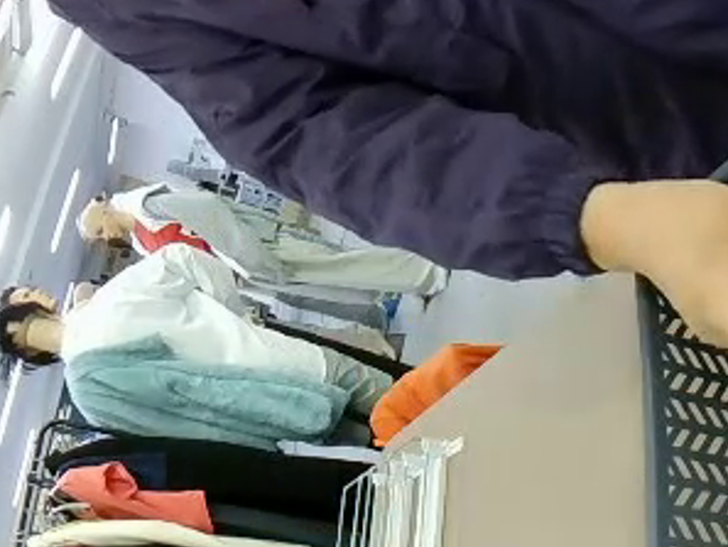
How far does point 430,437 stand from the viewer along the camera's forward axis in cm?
120.4

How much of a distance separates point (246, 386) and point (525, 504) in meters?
1.094

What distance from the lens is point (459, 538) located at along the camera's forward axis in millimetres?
1009

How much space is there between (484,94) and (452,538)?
1.968 feet

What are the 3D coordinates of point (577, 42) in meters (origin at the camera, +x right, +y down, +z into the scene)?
(0.153, -0.169, 0.617)

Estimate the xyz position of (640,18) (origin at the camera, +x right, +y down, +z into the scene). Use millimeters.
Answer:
(196, -186, 601)

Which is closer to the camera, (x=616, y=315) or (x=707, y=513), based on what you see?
(x=707, y=513)

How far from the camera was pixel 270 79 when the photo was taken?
642mm

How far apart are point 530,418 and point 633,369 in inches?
7.67

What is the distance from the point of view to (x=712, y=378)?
1.626 ft

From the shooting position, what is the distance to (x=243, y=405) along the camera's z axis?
1.883 m

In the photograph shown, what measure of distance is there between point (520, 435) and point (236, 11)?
54.8cm

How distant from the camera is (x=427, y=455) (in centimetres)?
116.5

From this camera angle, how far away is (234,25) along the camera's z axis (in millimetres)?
616

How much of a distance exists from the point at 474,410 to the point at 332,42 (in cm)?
58.7

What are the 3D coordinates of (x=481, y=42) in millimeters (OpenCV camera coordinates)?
(82, -163, 610)

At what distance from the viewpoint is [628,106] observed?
0.650 metres

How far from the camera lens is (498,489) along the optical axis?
3.113 feet

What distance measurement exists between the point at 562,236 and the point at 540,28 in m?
0.177
